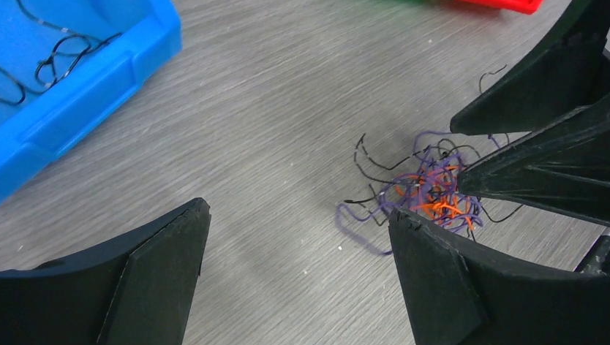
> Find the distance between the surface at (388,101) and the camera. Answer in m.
0.308 m.
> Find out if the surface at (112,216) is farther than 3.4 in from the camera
Yes.
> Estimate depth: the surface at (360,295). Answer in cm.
25.1 cm.
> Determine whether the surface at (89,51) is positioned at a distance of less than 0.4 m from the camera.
Yes.
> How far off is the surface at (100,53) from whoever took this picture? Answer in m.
0.179 m.
